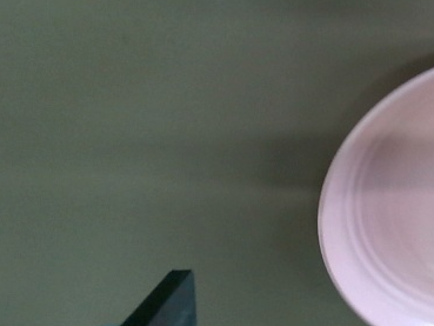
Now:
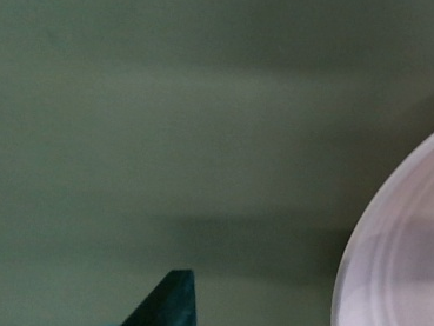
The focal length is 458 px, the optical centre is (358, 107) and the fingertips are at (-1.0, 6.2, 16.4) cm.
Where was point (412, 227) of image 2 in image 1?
[387, 143]
